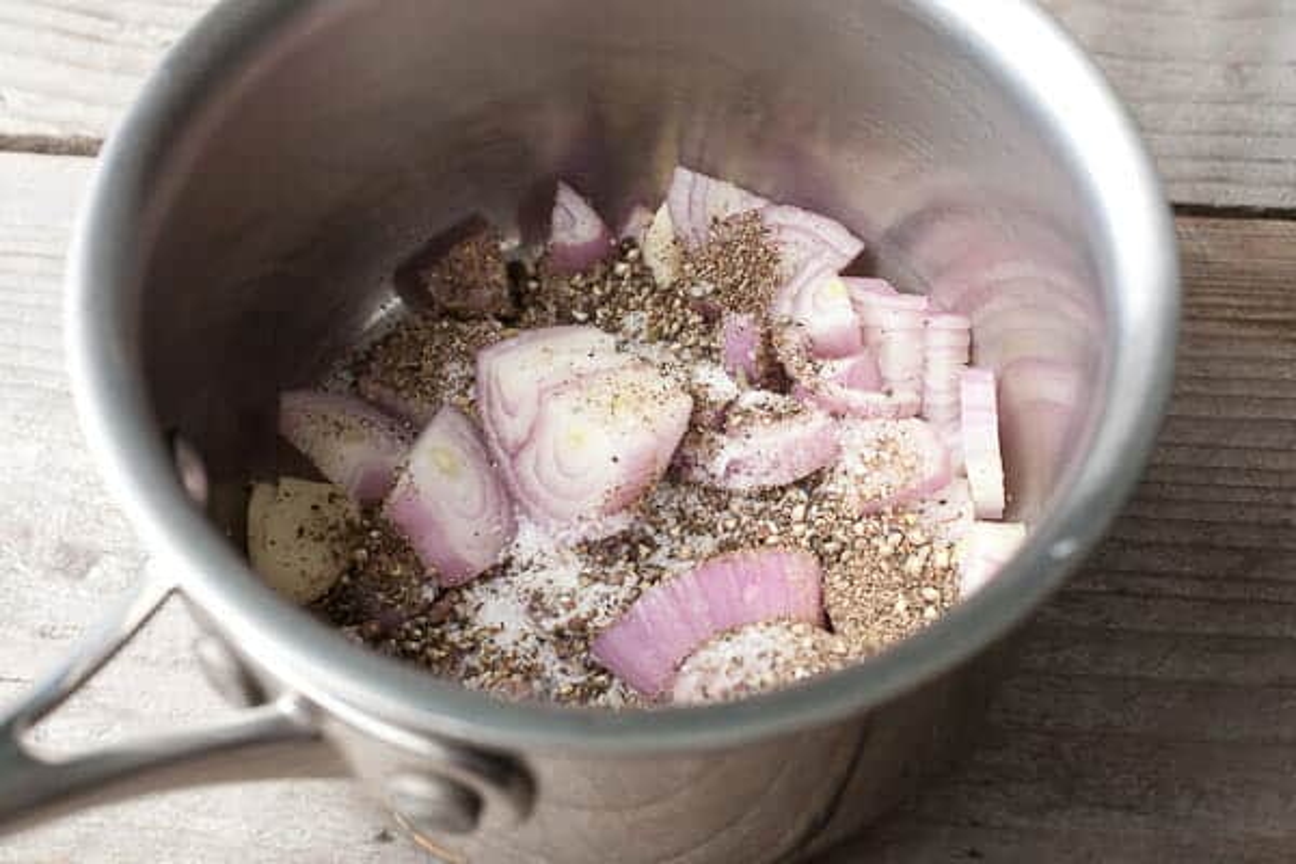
Taking its longest dimension, the sliced onion layer @ (707,612) measures about 1.5 in.
